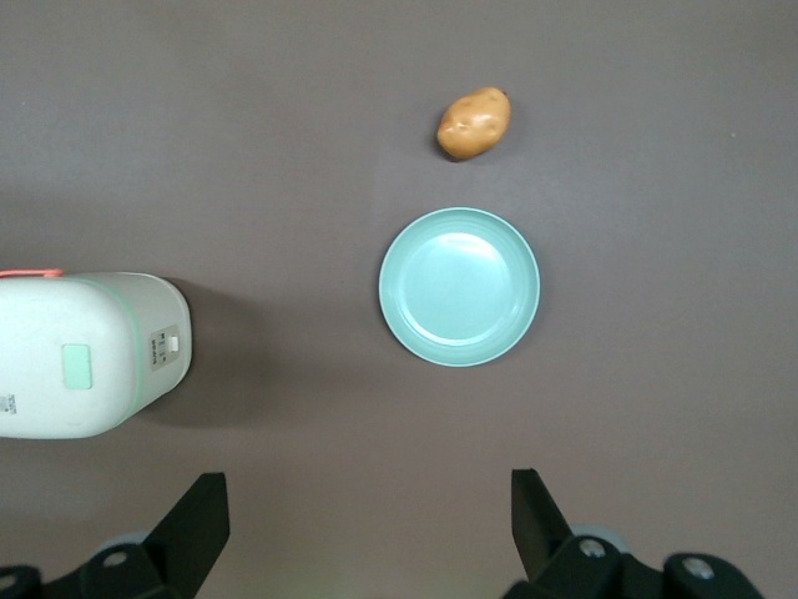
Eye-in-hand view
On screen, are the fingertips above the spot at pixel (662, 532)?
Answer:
yes
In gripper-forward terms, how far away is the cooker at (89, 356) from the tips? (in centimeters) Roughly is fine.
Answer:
30 centimeters
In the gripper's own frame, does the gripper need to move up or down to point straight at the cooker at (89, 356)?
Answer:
down
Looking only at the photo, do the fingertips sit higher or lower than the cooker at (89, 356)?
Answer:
lower
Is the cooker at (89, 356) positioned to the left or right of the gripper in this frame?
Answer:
left
